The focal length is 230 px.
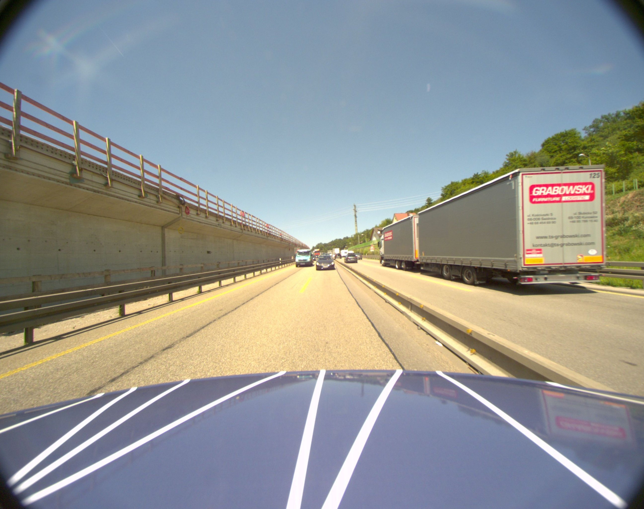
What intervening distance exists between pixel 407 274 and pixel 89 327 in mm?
16140

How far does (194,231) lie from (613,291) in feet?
64.3

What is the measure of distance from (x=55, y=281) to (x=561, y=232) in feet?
46.4

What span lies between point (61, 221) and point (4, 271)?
2314 millimetres

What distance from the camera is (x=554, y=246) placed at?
6.10 metres

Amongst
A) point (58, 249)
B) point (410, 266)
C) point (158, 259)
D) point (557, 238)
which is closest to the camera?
point (557, 238)

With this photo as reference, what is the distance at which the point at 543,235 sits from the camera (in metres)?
6.25

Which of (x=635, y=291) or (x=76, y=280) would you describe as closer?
(x=635, y=291)

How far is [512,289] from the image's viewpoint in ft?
29.9

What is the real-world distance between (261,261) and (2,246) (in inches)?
1017

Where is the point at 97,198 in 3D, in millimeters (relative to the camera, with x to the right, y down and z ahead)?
(-8472, -2193, 8500)

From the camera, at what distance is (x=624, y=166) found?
19.0 ft

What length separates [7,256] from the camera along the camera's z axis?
22.4 feet

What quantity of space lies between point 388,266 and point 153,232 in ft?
62.4

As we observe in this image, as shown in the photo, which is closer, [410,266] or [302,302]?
[302,302]

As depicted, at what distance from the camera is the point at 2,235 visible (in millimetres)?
6744

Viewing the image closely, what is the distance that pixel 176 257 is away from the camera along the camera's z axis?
1428 centimetres

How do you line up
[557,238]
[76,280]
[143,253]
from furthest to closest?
1. [143,253]
2. [76,280]
3. [557,238]

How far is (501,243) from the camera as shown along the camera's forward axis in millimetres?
7832

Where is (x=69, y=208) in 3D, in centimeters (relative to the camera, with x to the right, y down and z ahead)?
(-923, -177, 822)

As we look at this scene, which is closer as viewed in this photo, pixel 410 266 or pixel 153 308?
pixel 153 308

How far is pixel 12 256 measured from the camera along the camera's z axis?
693 centimetres

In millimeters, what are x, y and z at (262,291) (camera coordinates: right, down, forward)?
(-2818, 1622, 10577)
